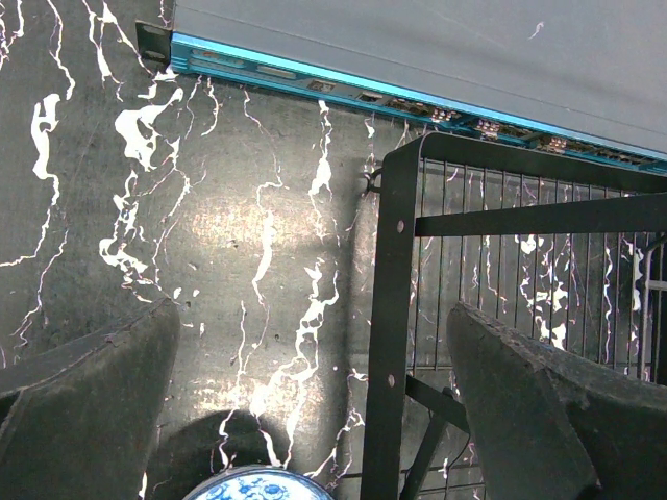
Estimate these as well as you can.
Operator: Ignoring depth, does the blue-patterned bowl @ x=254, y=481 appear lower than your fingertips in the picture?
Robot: Yes
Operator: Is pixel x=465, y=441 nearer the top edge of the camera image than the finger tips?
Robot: No
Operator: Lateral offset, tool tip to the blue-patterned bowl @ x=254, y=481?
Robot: Left 1.5 inches
